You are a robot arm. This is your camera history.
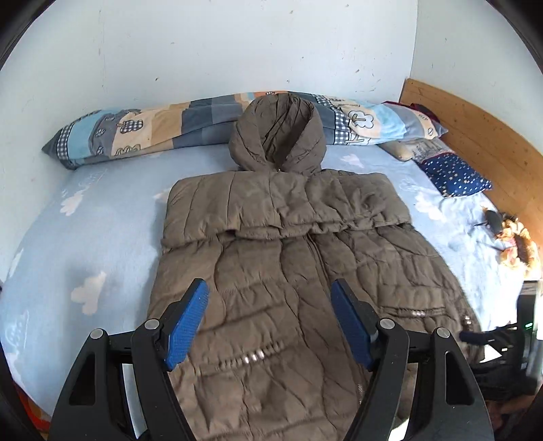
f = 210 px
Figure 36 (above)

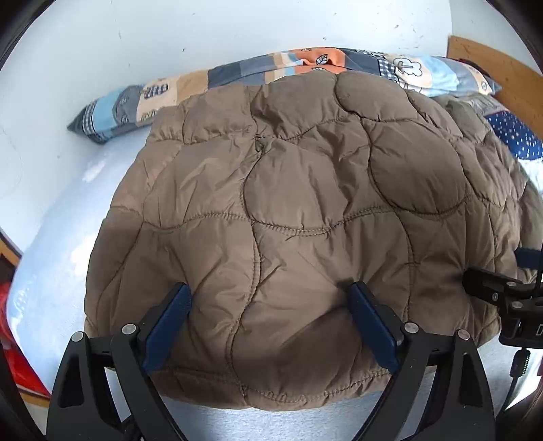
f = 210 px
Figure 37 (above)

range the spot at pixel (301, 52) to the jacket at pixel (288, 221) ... 0.667 m
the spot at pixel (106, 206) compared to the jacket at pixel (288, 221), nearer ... the jacket at pixel (288, 221)
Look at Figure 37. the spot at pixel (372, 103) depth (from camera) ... 0.135 m
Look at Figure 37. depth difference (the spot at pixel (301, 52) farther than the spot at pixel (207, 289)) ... 0.385 m
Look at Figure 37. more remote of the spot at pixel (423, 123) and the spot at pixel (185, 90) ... the spot at pixel (185, 90)
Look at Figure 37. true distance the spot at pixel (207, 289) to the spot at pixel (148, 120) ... 0.689 m
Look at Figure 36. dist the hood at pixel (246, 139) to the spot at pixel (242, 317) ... 0.434 m
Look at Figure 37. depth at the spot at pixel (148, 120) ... 0.542 m
